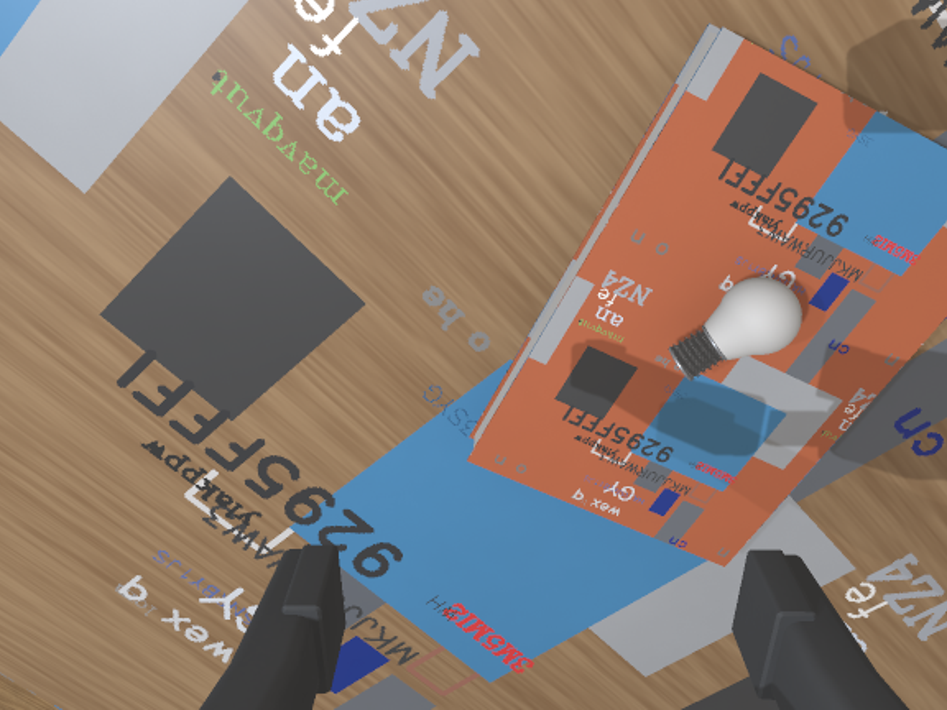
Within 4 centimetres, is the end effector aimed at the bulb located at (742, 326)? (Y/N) N.
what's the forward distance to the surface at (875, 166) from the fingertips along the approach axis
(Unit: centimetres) 12.0 centimetres from the fingertips.
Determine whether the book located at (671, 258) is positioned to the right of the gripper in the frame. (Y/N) Y.
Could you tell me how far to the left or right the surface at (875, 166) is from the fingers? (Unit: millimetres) Should be 109 millimetres right.
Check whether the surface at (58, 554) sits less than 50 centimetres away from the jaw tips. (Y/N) Y.
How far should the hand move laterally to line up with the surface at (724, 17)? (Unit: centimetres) Best guess: 6.2 centimetres right.
